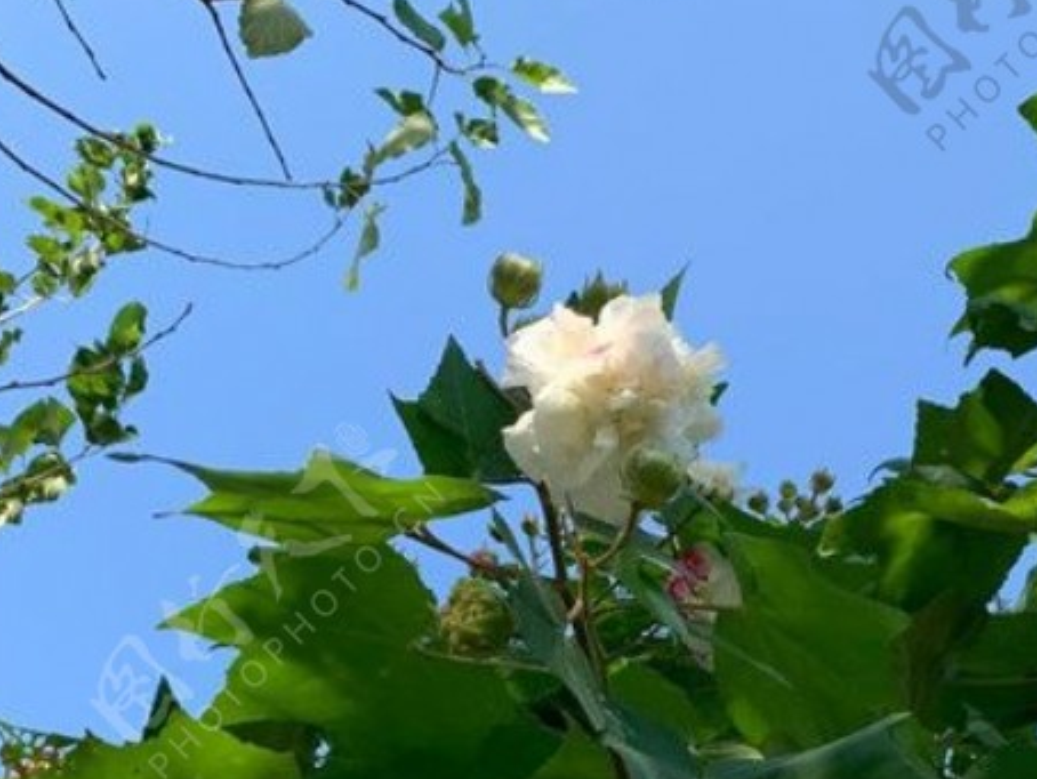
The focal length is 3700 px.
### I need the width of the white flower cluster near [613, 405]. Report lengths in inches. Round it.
4 inches

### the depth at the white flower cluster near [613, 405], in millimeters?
1569 millimeters

